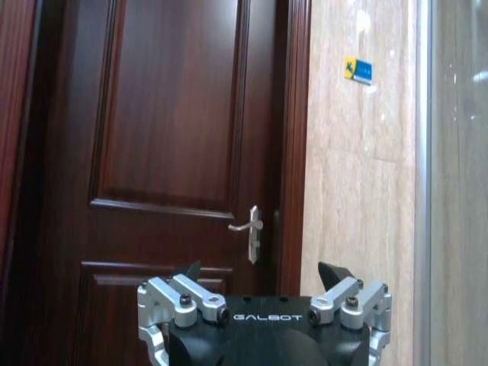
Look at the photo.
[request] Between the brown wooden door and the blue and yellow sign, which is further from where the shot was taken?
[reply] The blue and yellow sign.
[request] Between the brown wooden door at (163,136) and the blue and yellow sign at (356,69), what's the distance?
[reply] 72.0 centimeters.
